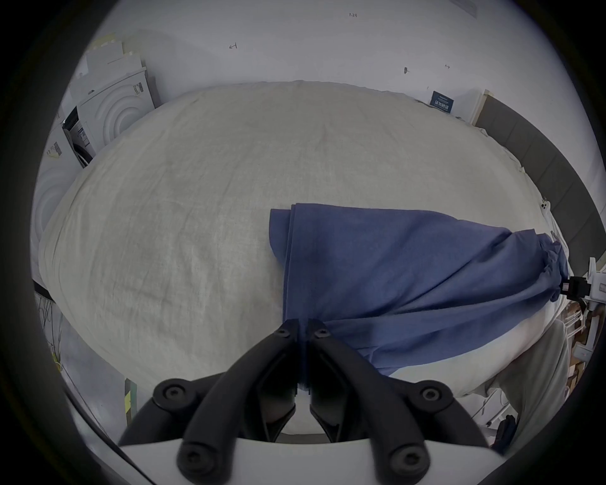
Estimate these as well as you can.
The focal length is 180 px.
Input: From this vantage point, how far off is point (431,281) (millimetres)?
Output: 132
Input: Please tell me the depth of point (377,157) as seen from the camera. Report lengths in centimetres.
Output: 23.1
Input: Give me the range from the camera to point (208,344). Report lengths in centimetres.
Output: 10.6
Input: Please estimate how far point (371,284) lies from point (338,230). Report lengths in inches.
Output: 2.0
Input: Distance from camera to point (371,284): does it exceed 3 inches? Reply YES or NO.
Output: YES
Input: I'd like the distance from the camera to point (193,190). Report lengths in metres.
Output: 0.185
